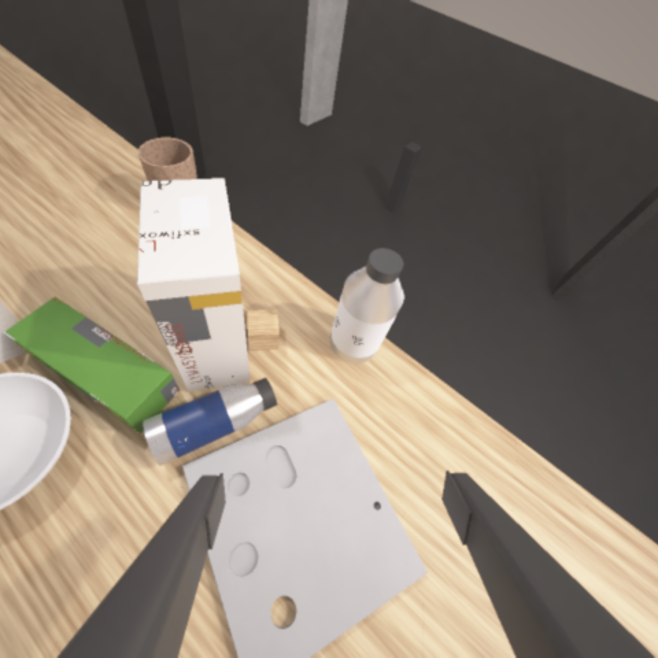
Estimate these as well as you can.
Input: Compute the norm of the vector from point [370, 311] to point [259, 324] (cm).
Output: 12.3 cm
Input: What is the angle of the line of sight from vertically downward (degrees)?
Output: 34 degrees
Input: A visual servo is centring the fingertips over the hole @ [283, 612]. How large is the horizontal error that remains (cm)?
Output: 5.8 cm
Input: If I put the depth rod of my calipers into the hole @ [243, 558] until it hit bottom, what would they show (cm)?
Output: 0.3 cm
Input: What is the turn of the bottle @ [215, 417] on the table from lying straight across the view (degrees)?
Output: 29 degrees
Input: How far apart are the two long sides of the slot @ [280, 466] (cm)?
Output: 2.1 cm
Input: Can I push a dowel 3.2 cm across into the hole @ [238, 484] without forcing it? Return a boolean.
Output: False
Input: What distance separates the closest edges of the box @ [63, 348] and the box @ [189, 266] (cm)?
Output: 0.8 cm
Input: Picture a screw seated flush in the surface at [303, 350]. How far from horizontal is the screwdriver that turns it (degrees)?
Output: 90 degrees
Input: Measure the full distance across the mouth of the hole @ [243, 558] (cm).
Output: 2.3 cm
